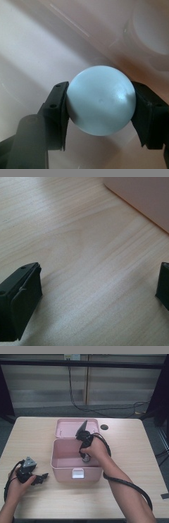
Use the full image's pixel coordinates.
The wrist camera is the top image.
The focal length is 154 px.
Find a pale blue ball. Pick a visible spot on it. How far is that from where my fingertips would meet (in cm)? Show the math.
Where the fingertips would meet: at (96, 93), depth ~ 11.2 cm
Pale blue ball: at (100, 100), depth ~ 8.5 cm
Forward = object depth - fingertip depth = 8.5 - 11.2 = -2.7 cm
Right of the fingertips ~ 0.0 cm
Down from the fingertips ~ 0.3 cm
Straight-line distance = sqrt(forward**2 + right**2 + down**2) = sqrt((-2.7)**2 + 0.0**2 + 0.3**2) = 2.7 cm
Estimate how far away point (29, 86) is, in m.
0.151
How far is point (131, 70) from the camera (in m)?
0.145
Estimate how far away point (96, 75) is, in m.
0.087
